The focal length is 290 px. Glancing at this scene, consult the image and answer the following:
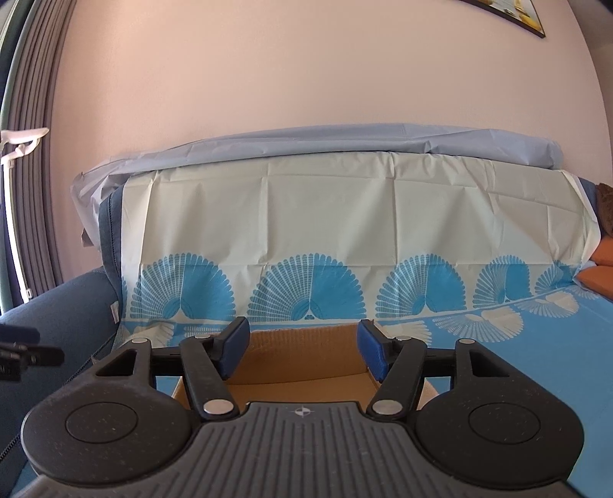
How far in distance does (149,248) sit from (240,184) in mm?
271

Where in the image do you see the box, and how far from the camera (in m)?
[306,367], 0.444 m

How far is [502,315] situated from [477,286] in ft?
0.369

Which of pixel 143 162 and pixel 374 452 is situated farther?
pixel 143 162

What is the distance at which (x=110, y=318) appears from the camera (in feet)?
1.877

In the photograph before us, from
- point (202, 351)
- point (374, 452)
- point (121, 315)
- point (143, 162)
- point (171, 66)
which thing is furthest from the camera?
point (171, 66)

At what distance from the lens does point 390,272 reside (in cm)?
68.2

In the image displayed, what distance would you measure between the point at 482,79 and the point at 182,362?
1224 millimetres

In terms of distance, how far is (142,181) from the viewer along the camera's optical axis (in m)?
0.662

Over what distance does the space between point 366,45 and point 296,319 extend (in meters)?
0.888

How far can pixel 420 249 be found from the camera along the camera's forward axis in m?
0.688

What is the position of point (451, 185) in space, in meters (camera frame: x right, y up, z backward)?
(0.412, 0.196, -0.699)

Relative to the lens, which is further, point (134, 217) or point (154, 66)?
point (154, 66)

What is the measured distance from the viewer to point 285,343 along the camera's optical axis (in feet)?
1.407

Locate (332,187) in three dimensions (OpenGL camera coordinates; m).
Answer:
(0.071, 0.167, -0.680)

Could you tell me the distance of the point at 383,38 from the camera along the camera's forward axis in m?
0.742

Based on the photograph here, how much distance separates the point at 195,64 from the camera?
73.4cm

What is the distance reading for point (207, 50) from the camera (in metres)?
0.726

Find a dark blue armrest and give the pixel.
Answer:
[57,306]
